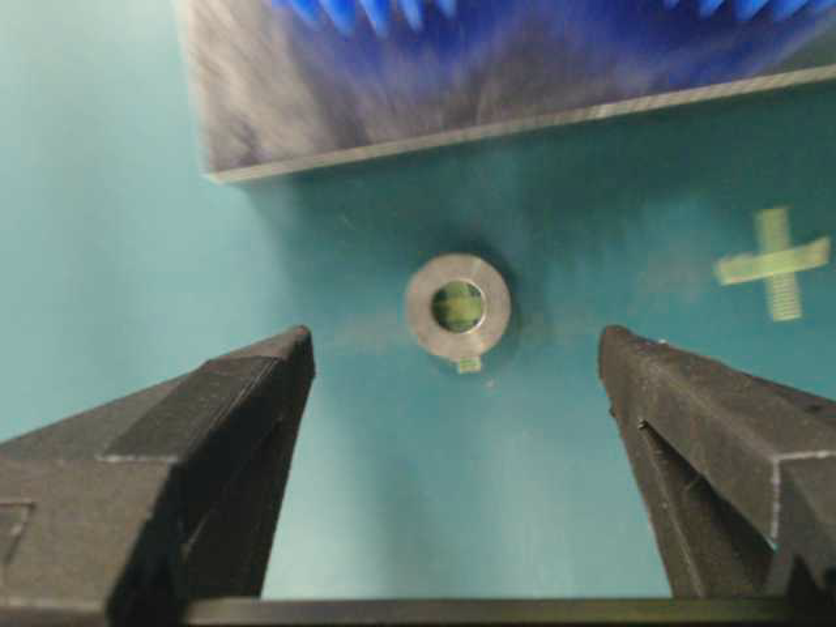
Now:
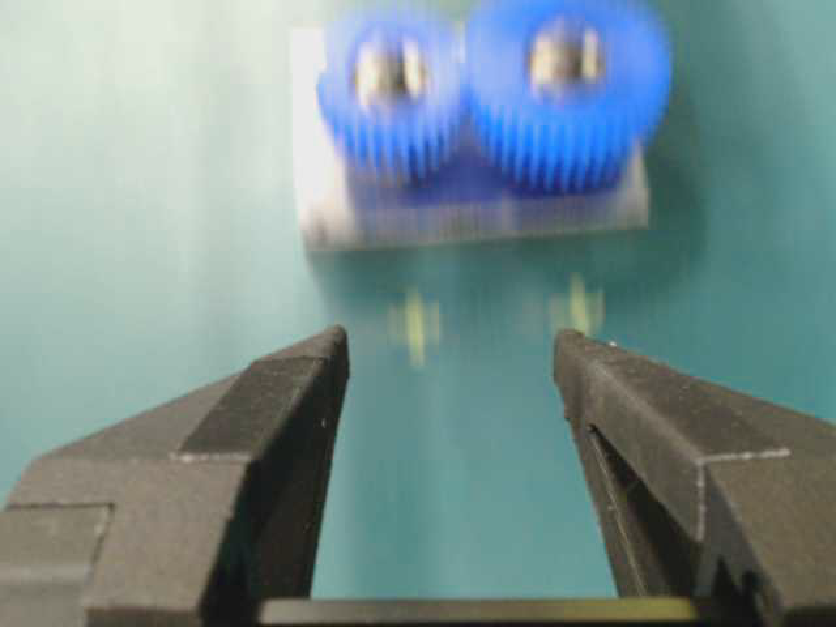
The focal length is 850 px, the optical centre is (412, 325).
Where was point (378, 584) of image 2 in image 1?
out of view
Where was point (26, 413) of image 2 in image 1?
out of view
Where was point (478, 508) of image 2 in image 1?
out of view
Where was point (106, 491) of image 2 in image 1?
on the gripper
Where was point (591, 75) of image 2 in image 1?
out of view
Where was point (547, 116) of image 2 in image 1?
out of view
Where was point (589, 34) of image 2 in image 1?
out of view
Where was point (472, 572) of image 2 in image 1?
out of view
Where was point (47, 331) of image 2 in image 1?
out of view
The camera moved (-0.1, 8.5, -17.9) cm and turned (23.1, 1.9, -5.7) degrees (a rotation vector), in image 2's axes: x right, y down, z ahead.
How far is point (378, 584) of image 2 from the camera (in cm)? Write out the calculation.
Match in image 1: out of view, so can't triangulate
Estimated depth: about 32.2 cm
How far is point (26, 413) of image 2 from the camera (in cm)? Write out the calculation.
Match in image 1: out of view, so can't triangulate
Estimated depth: about 34.6 cm
